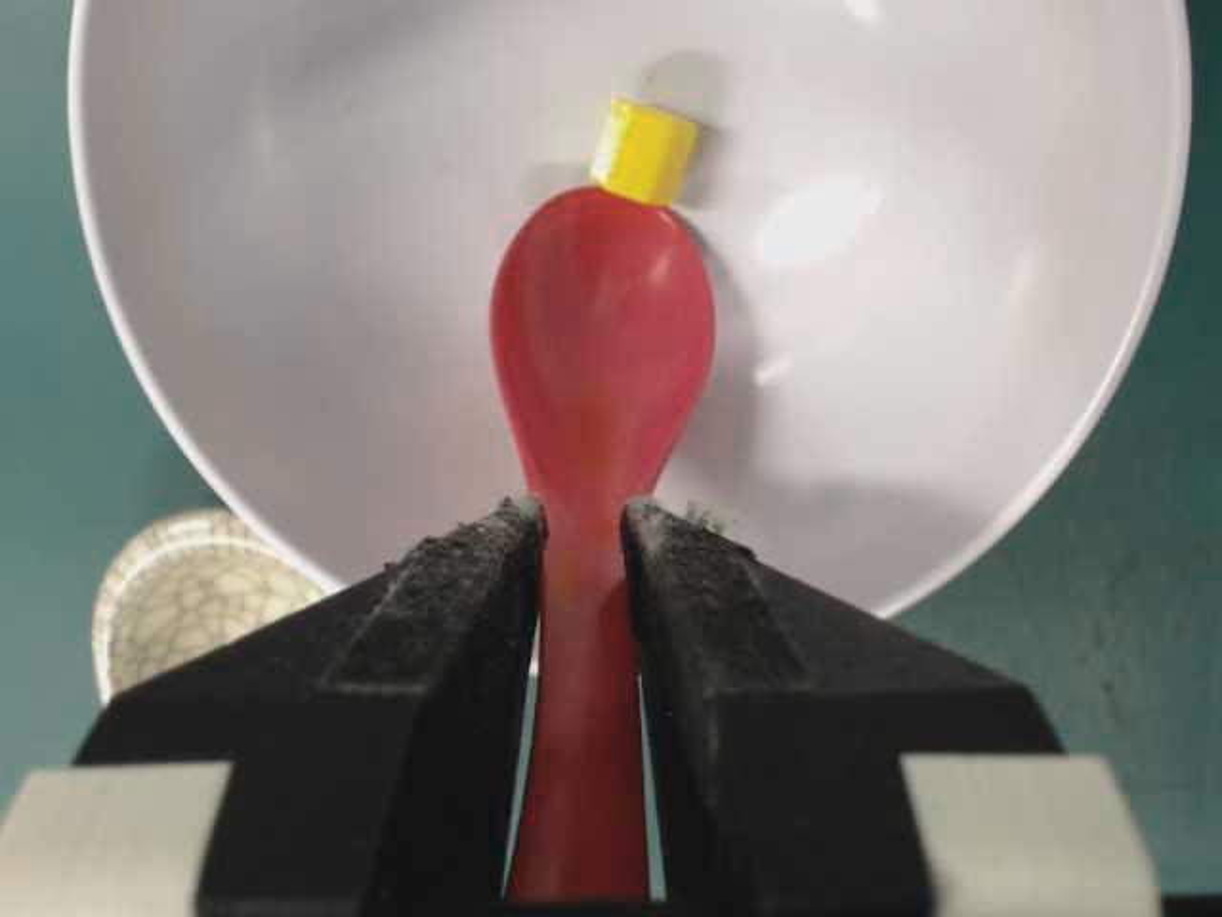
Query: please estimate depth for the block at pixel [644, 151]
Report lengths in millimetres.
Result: The camera is 201 mm from the block at pixel [644, 151].
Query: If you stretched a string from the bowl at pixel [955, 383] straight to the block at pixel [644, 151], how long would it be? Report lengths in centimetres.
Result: Roughly 6 cm in a straight line.
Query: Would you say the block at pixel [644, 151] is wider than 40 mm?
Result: nope
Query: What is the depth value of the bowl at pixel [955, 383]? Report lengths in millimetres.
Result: Close to 193 mm.
